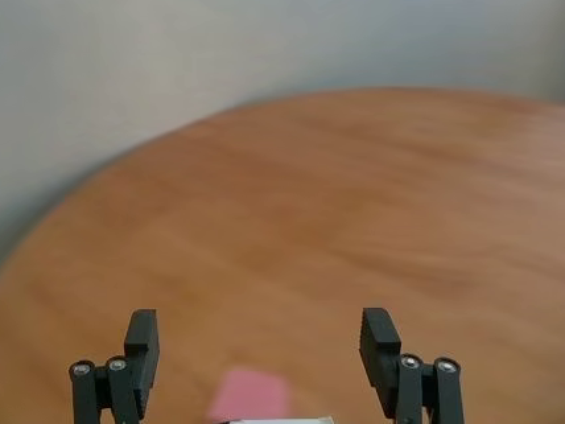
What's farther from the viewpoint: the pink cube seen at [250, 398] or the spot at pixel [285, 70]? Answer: The spot at pixel [285, 70].
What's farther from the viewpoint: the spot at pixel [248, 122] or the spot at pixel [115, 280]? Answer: The spot at pixel [248, 122].
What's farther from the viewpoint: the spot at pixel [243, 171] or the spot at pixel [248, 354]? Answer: The spot at pixel [243, 171].
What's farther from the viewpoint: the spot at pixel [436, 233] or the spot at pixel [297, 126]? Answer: The spot at pixel [297, 126].
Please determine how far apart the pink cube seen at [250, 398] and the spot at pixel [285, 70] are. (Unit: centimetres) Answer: 45.2 cm.
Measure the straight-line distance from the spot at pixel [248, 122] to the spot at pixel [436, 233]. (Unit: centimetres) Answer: 25.1 cm.
